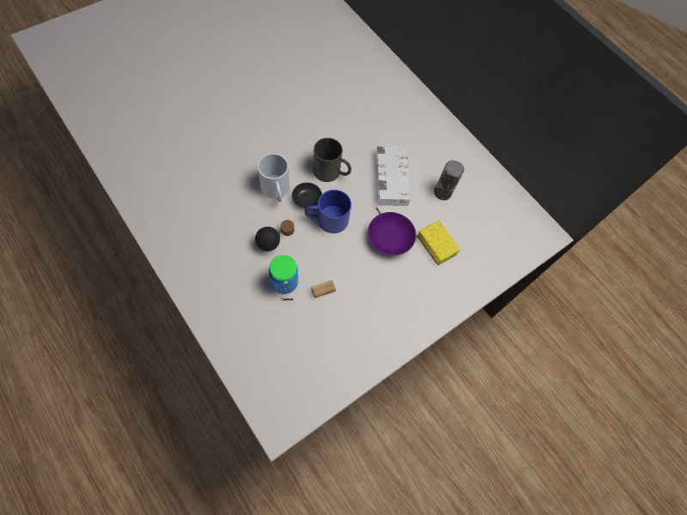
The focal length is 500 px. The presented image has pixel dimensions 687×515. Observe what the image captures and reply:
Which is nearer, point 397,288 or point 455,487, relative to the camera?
point 397,288

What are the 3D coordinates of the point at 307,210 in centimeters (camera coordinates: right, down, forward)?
(-9.8, -12.6, 135.1)

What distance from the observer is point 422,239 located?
4.572 feet

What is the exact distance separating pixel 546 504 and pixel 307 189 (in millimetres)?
1428

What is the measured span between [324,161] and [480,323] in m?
1.09

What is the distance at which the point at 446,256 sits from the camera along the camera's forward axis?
1355 mm

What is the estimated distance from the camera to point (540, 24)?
45.88 inches

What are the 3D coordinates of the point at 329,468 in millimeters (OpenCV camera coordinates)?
(-51, 763, 1816)

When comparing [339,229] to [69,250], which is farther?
[69,250]

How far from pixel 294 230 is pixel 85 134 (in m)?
0.69

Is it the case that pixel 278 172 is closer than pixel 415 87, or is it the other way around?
pixel 278 172

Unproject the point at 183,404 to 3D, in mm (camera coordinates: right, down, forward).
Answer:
(-597, 549, 1871)

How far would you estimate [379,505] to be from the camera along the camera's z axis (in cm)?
177.8

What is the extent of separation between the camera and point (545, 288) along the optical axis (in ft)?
7.13

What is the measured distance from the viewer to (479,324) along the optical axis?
2.08 metres

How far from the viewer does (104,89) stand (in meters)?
1.55

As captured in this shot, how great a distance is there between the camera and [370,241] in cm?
136.0

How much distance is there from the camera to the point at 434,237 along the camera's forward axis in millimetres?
1377

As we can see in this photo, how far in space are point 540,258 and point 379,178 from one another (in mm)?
509

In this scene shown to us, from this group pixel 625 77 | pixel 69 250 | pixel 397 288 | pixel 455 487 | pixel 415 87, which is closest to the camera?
pixel 625 77

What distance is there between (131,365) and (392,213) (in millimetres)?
1203

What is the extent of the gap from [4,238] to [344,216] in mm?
1609

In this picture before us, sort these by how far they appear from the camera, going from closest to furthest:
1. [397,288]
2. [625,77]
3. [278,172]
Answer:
[625,77]
[397,288]
[278,172]
